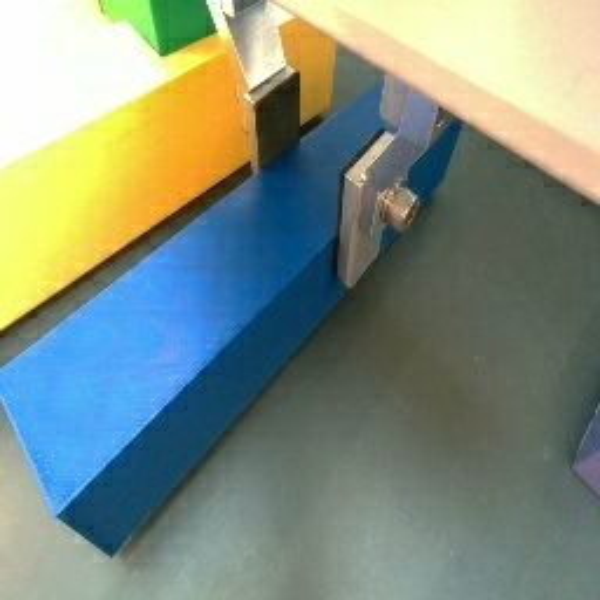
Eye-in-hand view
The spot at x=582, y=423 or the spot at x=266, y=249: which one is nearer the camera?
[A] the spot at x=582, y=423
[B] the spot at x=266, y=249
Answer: B
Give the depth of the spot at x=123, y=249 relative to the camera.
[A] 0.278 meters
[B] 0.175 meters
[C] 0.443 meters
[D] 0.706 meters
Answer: B
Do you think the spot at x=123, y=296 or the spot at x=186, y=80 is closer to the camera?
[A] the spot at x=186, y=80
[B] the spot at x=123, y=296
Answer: B
